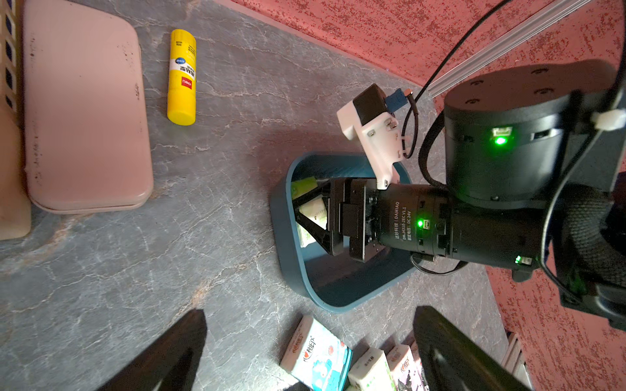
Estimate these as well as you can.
For this image, determine the depth of the surface at column 424, row 218. I need it in cm. Roughly is fine. ~17 cm
Tell me how far into the scene the pink case at column 84, row 119 sits, measured from the camera. I need it in cm. Roughly is fine. ~17 cm
farther from camera: the surface at column 244, row 304 or the surface at column 161, row 354? the surface at column 244, row 304
Say the depth of the surface at column 67, row 137. I need it in cm. Roughly is fine. ~16 cm
Checking: how far is the surface at column 143, row 142 from my camera right now in cm? Roughly is fine. ~19 cm
I want to know how far the surface at column 57, row 89 is from the camera. I need it in cm. Roughly is fine. ~16 cm
